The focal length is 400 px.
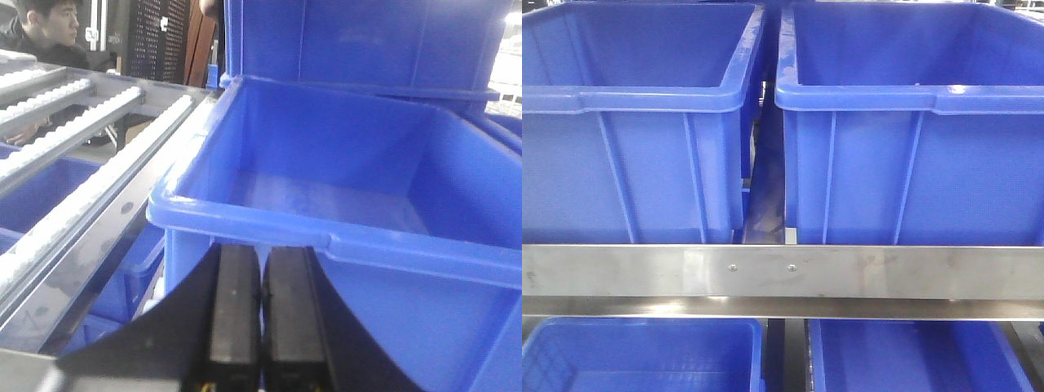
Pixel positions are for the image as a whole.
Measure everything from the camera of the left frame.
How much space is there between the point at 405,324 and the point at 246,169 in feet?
1.469

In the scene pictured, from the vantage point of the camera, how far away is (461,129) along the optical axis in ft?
1.756

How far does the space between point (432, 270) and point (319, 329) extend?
19.2 centimetres

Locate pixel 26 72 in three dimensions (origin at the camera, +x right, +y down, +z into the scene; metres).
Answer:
(-0.664, -0.322, 1.186)

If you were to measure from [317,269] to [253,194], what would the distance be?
0.527 m

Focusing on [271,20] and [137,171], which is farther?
[137,171]

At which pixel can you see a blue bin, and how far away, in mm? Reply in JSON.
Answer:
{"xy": [342, 237], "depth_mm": 246}

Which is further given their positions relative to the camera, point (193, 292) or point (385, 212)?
point (385, 212)

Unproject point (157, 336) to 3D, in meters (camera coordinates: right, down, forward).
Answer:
(-0.017, 0.028, 0.072)

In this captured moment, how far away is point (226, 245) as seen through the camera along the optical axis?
0.374 feet

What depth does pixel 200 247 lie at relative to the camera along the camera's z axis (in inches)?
10.47

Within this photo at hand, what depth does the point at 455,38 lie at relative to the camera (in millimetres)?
615

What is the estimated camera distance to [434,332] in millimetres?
276

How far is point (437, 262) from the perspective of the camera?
0.803 feet

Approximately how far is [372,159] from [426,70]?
0.159 m

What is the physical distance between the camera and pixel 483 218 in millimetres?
462

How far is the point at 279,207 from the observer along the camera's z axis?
606 mm

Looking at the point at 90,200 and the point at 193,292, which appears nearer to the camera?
the point at 193,292
